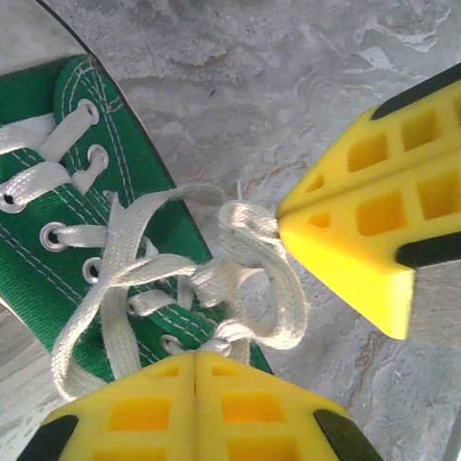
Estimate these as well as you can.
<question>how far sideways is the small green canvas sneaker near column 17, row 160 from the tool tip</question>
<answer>left by 5.3 centimetres</answer>
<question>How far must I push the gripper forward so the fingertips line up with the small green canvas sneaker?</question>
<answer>4.3 centimetres</answer>
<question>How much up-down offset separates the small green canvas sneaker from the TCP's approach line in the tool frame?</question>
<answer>up by 4.2 centimetres</answer>
